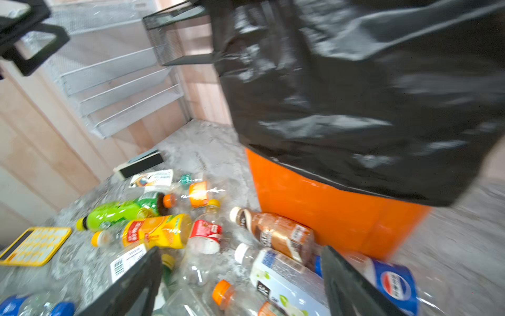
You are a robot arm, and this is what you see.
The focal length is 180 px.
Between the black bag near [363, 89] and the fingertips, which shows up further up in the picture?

In the picture, the black bag near [363, 89] appears further up.

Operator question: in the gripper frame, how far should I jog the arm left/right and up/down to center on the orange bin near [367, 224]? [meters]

Move the gripper 0.171 m right and 0.093 m down.

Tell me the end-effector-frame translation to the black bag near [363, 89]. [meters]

Measured from the fingertips in the end effector's frame, the black bag near [363, 89] lies 0.094 m right, 0.070 m up and 0.073 m forward.

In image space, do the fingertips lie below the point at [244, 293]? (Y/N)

N.

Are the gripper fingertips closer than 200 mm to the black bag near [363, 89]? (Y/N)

Y

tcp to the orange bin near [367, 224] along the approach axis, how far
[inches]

4.1 in in the pointing direction.

